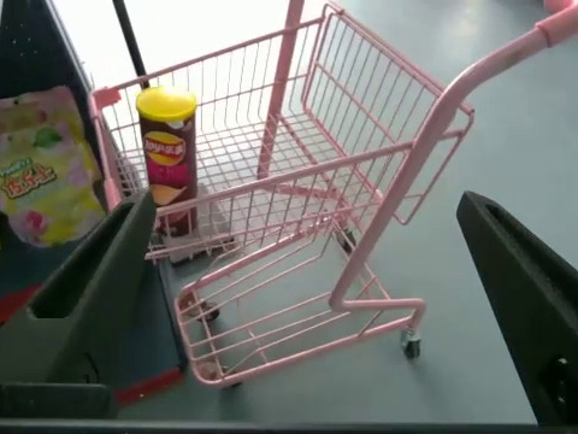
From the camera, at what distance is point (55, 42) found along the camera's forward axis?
606 millimetres

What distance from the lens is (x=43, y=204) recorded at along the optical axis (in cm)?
62.1

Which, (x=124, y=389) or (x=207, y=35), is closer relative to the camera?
(x=124, y=389)

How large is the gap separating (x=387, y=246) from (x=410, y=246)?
79 millimetres

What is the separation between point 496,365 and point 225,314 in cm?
77.7

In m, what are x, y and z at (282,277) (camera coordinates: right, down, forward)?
(-0.023, 0.194, 1.259)

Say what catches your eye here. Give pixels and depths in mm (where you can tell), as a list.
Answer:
- yellow-lidded can (167,152): 455 mm
- pink cart (499,57)

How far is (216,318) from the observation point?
1152 mm

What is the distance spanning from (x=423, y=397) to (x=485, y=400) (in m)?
0.163

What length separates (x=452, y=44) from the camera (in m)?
2.437

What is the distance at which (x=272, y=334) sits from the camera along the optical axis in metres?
1.129

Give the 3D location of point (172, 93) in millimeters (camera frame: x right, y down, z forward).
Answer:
(-135, -143, 452)

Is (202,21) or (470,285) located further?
(202,21)

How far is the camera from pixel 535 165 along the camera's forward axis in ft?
5.399

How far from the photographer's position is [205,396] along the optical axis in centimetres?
97.1

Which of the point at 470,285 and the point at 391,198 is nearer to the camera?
the point at 391,198

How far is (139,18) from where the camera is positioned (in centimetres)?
236.0

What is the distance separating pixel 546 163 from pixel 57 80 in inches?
69.51
